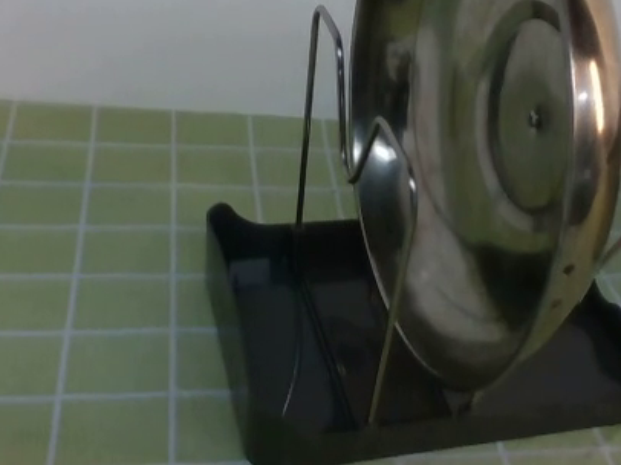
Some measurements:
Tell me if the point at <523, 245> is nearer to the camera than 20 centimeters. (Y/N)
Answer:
N
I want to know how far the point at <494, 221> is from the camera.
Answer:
About 41.0 centimeters from the camera.
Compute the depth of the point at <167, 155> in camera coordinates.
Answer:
58.6 centimeters, roughly.
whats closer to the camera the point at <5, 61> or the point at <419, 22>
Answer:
I'd say the point at <419, 22>.
